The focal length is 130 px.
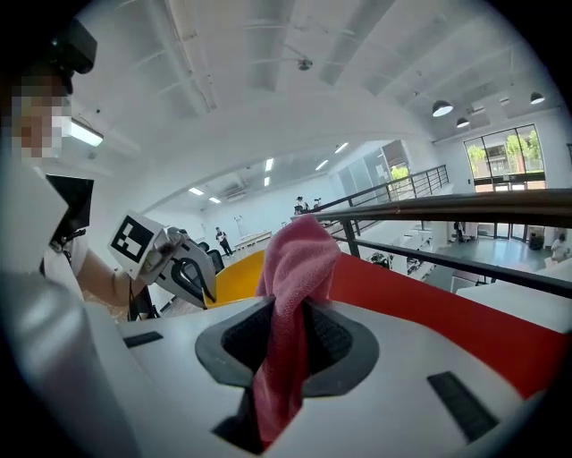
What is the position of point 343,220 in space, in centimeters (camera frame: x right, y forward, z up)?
(37.6, 89.5, 6.0)

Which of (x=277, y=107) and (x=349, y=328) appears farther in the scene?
(x=277, y=107)

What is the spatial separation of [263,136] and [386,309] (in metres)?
2.758

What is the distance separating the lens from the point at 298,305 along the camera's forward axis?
96 mm

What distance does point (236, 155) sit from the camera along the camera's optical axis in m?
2.172

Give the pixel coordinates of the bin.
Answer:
(239, 271)

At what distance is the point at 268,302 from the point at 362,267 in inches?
24.79

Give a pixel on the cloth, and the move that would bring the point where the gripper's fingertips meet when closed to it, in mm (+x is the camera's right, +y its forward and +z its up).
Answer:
[294, 269], offset (11, 2, 20)

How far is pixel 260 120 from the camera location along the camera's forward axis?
2004 mm

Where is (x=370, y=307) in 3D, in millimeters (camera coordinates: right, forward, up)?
(260, 358, -250)

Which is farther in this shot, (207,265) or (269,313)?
(207,265)

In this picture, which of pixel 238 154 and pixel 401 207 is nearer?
pixel 401 207

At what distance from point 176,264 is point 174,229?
59mm

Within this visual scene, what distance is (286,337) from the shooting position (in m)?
0.091

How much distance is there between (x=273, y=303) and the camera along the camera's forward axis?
0.098 meters

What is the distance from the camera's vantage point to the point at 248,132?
2051 mm

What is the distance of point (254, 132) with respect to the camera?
207.7 centimetres

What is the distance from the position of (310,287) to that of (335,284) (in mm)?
531

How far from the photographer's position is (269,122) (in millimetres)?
2052
